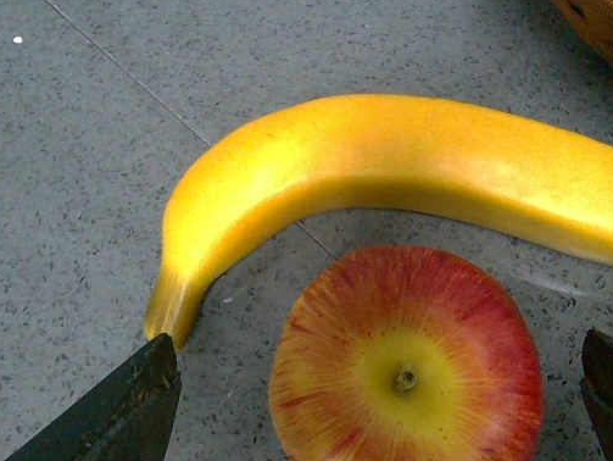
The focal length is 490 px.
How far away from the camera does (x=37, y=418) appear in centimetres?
18.1

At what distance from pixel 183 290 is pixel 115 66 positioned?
0.437 ft

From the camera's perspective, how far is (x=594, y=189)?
14.6 cm

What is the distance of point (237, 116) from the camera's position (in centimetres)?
21.8

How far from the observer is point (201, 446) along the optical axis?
0.551ft

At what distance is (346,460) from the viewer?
0.100m

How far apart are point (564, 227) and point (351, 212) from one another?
0.251 feet

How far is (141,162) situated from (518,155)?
15.4 cm

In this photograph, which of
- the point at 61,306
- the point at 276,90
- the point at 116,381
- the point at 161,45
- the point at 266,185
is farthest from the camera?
the point at 161,45

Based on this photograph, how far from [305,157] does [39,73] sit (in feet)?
0.544

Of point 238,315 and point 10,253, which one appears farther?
point 10,253

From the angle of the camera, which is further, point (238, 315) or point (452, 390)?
point (238, 315)

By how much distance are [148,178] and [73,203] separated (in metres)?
0.034

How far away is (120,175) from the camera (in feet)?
0.711

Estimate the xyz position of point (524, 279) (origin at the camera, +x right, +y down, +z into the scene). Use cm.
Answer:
(7.9, 1.8, 17.2)

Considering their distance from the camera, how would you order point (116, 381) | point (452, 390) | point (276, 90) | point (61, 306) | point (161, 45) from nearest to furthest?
point (116, 381) < point (452, 390) < point (61, 306) < point (276, 90) < point (161, 45)

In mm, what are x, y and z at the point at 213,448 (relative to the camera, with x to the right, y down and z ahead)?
(-32, 75, 167)

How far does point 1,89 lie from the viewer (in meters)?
0.248

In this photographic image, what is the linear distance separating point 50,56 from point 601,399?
275 mm

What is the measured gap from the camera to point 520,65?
0.206 meters

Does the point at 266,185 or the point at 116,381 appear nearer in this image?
the point at 116,381

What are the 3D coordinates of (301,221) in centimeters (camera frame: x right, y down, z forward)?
(-0.2, -0.4, 19.4)

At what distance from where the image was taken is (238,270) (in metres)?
0.191
